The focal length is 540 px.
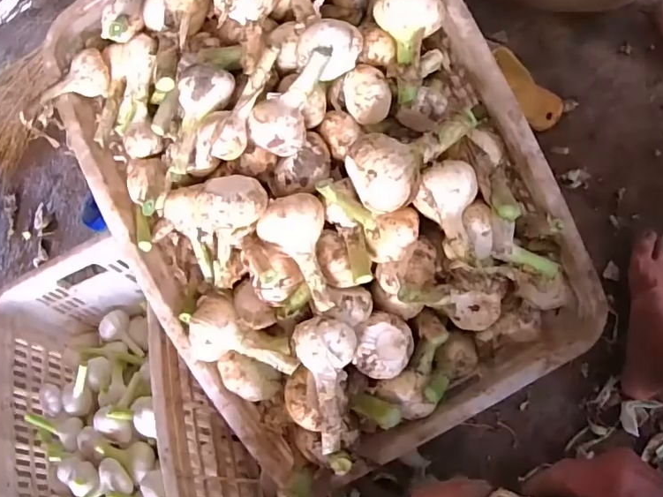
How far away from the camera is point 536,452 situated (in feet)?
2.09

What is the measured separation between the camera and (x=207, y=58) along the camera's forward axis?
1.421ft

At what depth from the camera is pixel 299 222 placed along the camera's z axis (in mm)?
418

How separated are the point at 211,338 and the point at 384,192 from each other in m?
0.19

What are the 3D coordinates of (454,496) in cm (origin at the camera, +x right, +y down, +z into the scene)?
(7.7, 16.7, 33.1)

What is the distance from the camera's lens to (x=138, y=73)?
43.9 cm

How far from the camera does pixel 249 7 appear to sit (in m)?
0.41

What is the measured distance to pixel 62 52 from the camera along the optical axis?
1.484 ft

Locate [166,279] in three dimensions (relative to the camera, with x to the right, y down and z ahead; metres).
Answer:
(-0.157, 0.027, 0.495)

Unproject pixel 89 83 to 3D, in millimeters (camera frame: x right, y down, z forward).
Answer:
(-224, -147, 440)

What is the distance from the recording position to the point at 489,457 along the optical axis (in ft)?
2.13

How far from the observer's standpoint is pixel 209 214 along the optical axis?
40.5cm

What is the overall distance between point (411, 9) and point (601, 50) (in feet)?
2.10

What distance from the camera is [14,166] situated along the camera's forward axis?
1.38 m
